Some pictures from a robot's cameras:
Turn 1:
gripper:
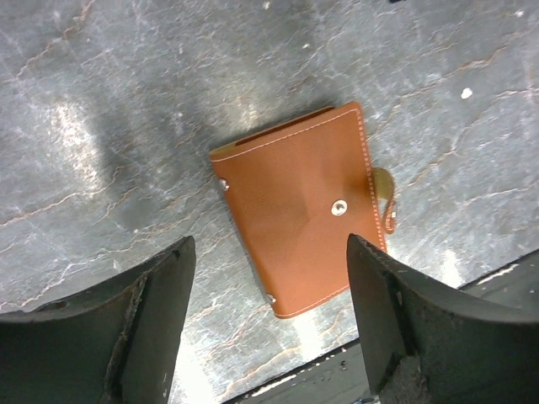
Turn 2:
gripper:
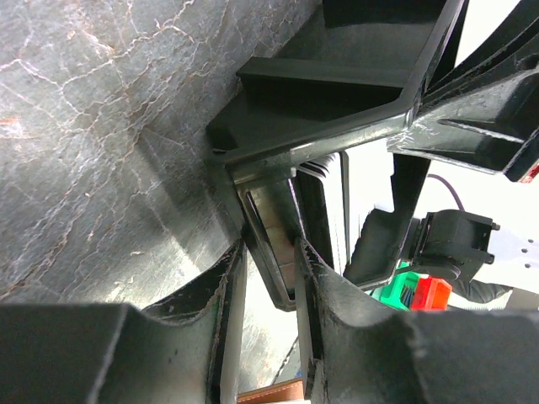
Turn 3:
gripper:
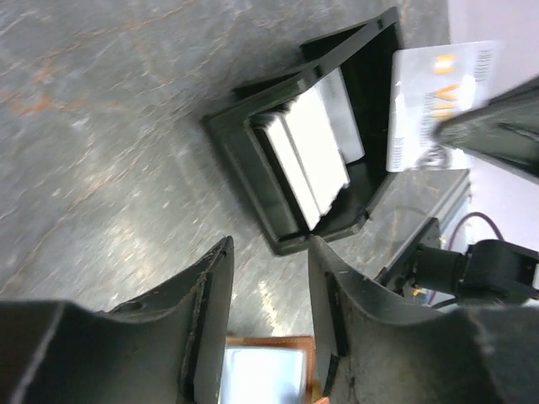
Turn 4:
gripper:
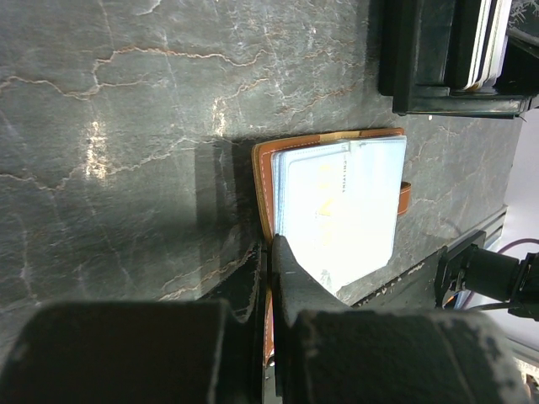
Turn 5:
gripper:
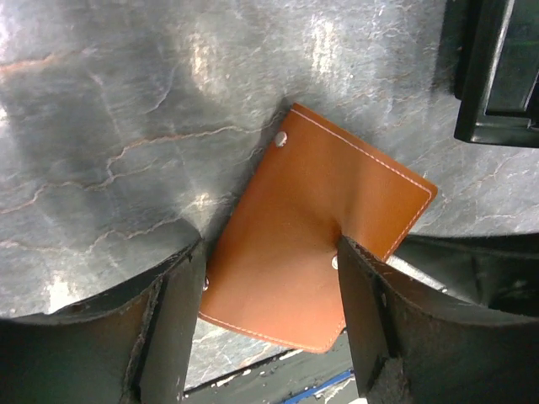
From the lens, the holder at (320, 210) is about 15 centimetres away.
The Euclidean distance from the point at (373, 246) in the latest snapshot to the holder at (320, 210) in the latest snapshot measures 3 centimetres.
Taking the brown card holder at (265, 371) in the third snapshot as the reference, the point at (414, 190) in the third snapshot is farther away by 25 centimetres.
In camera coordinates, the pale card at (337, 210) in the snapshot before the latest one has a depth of 18 centimetres.
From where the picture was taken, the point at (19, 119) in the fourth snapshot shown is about 9 centimetres away.
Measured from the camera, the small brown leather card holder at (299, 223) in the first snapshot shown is 18 centimetres away.
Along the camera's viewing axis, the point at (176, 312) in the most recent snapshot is 10 centimetres out.
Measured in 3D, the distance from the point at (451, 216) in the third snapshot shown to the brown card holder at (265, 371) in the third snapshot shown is 52 centimetres.
